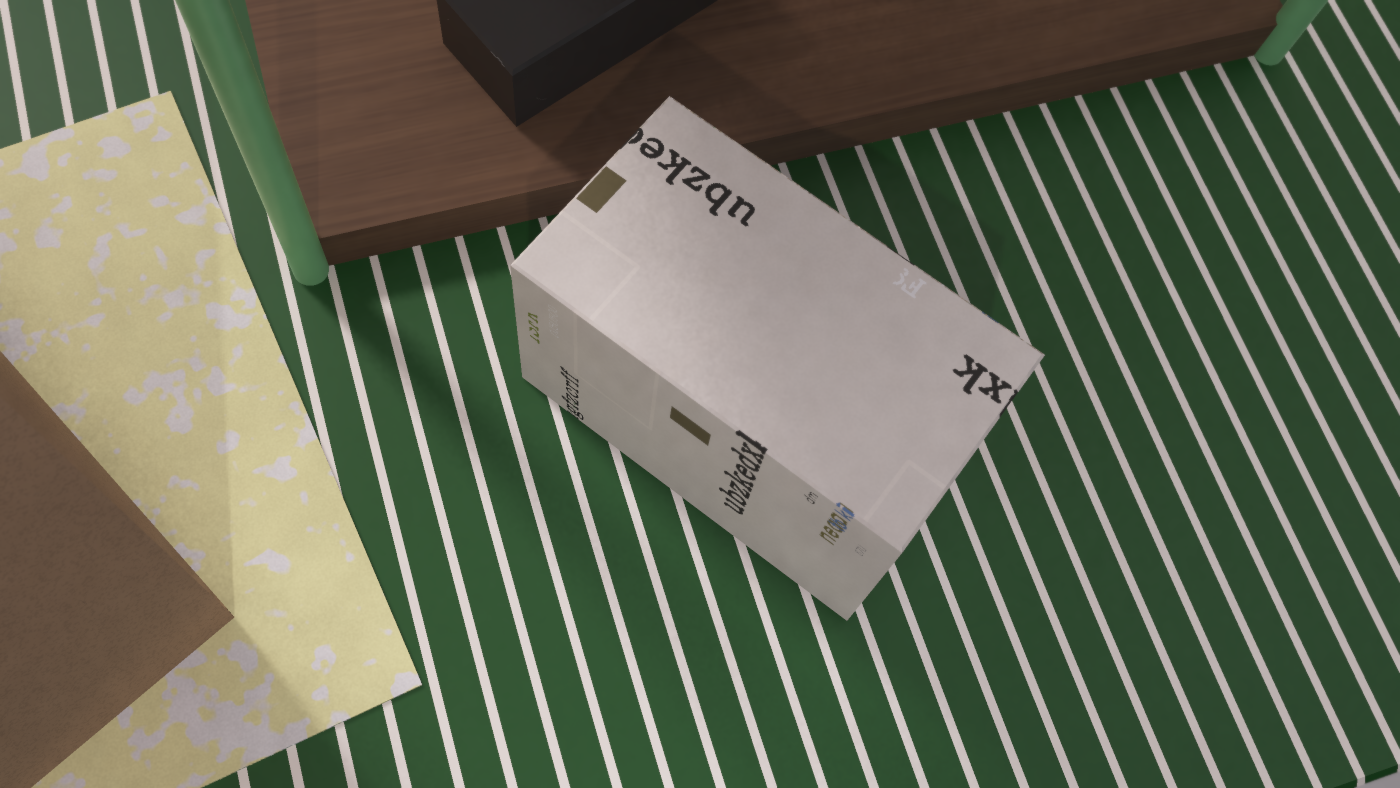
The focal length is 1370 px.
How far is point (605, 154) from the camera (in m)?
0.422
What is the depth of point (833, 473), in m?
0.328
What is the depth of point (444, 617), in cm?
38.2
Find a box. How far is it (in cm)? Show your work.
Position in the image: (761, 353)
Endpoints: (567, 204), (947, 489)
Apparent size = sqrt((947 - 567)**2 + (489 - 204)**2) = 475 px
Actual size ~ 11.9 cm
Distance = focal length * actual size / apparent size = 1370 * 11.9 / 475 = 34.3 cm
